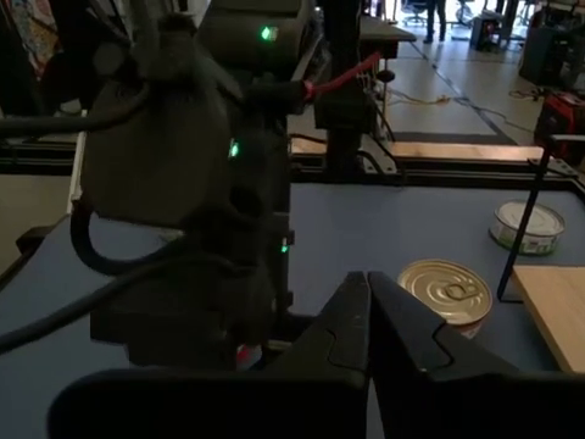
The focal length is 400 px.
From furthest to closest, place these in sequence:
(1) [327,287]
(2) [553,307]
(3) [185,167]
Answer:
(1) [327,287]
(2) [553,307]
(3) [185,167]

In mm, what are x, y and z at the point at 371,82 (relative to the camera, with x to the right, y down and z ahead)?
(113, -196, 557)

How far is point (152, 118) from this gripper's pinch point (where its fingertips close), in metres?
0.12

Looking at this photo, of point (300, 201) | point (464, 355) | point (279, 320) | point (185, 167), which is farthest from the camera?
point (300, 201)

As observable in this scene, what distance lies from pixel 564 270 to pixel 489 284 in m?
0.08

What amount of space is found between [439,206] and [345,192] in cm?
14.5

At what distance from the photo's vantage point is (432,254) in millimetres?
474

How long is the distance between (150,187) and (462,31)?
5.78 meters

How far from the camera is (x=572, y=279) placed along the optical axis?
0.36 m

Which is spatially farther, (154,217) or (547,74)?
(547,74)

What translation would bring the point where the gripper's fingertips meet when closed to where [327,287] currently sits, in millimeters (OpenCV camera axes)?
(19, 56, 325)

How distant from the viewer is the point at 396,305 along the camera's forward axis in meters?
0.08

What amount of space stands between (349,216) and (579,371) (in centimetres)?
33.1

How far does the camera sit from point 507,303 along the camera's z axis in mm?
399

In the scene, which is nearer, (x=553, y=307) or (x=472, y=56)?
(x=553, y=307)

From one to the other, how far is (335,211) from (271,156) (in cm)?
35.4

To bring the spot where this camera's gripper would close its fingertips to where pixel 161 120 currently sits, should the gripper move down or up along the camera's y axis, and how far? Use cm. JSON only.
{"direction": "up", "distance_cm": 6.2}

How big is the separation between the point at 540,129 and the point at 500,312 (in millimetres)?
3488

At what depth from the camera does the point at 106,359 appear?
36.2cm

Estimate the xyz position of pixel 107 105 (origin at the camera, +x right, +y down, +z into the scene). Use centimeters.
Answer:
(-8.0, -5.0, 17.9)

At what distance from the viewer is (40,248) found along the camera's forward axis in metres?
0.50

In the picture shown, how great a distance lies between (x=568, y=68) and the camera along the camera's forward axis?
159.10 inches

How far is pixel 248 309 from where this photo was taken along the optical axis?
201mm

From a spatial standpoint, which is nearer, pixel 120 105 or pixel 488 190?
pixel 120 105

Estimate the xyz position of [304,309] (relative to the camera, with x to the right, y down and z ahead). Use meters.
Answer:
(0.013, 0.092, 0.405)

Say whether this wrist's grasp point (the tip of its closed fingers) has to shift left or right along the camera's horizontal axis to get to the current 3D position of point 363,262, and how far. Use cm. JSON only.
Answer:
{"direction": "right", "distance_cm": 6.6}

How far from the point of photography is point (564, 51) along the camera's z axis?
3.98m
